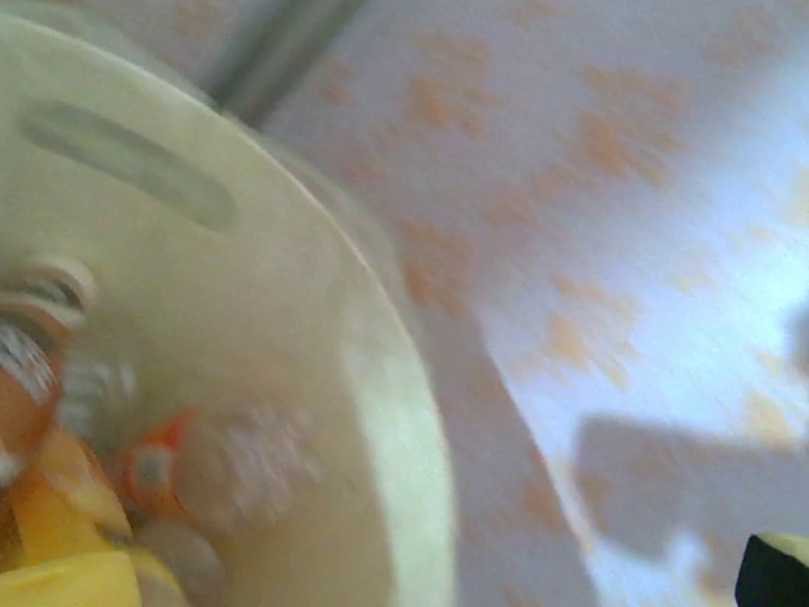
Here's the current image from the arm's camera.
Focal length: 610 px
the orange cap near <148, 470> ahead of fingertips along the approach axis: 15.0 cm.
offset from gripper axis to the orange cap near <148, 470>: Left: 12.9 cm, then down: 10.0 cm.
